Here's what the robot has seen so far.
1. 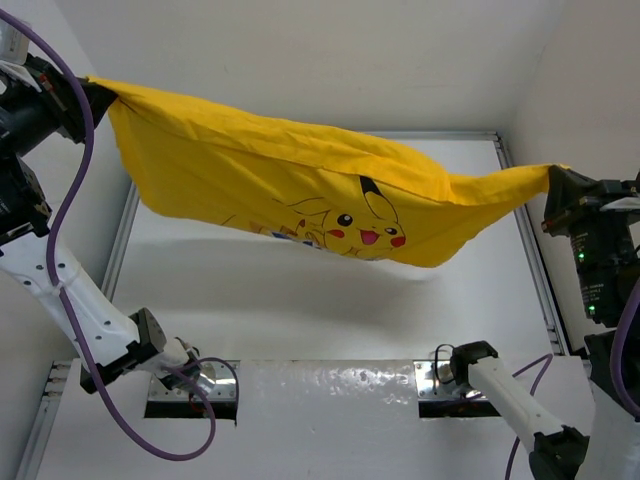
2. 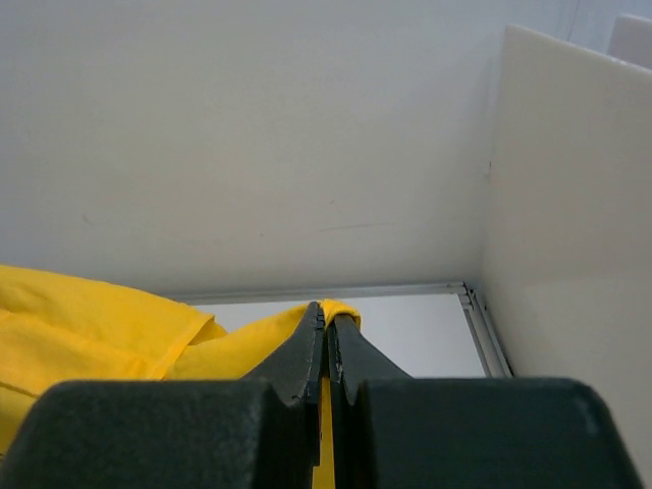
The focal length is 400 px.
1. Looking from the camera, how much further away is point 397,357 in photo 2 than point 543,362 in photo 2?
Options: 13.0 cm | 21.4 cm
13.0 cm
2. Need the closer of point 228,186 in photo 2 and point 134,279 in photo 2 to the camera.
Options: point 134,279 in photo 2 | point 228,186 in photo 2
point 228,186 in photo 2
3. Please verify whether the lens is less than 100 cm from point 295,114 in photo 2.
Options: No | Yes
Yes
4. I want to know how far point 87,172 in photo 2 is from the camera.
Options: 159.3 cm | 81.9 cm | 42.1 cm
81.9 cm
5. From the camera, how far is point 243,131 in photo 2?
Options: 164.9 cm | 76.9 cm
76.9 cm
